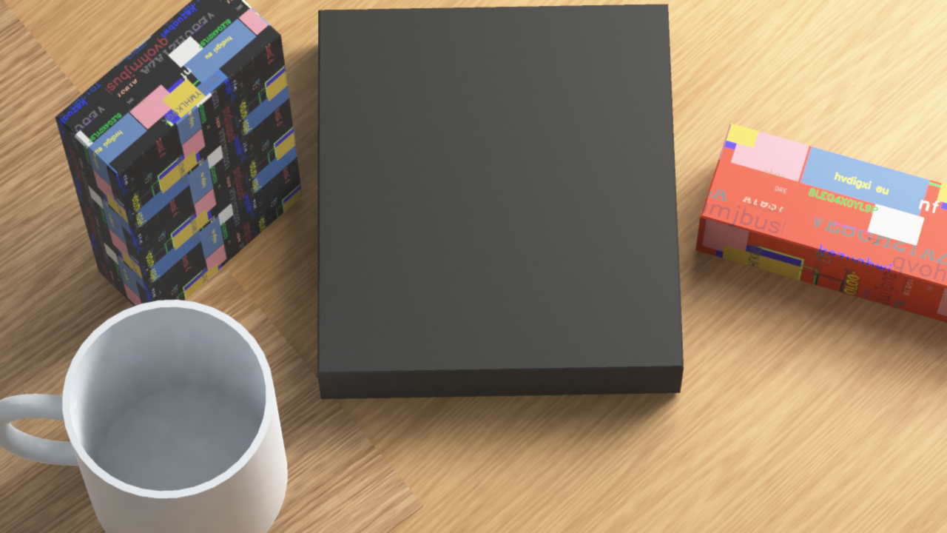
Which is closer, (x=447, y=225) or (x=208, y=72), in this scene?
(x=208, y=72)

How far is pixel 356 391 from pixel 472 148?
0.382 ft

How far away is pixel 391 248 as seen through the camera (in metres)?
1.439

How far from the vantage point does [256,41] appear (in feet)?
4.379

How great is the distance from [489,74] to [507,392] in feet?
0.461

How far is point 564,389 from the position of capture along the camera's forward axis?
1439mm

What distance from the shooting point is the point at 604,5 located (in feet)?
4.865

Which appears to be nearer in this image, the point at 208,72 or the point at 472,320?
the point at 208,72

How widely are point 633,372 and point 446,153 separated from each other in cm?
12.7

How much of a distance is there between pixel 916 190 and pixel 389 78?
23.2cm

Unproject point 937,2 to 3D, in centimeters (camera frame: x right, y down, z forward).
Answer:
(20.8, -11.8, 151.8)

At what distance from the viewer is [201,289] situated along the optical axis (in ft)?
4.809

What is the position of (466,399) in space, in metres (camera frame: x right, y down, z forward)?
(-0.003, 0.057, 1.447)

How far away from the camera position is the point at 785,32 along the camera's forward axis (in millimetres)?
1513

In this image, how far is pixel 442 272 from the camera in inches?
56.47

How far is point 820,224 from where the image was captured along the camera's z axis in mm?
1436

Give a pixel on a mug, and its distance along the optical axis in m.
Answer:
[166, 423], 1.438 m
